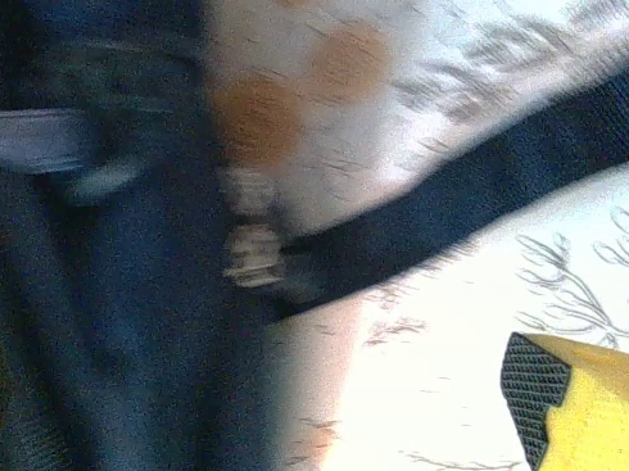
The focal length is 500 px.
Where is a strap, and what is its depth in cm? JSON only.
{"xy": [594, 130], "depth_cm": 13.4}
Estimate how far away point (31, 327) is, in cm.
12.0
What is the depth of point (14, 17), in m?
0.13
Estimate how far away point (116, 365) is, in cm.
12.4
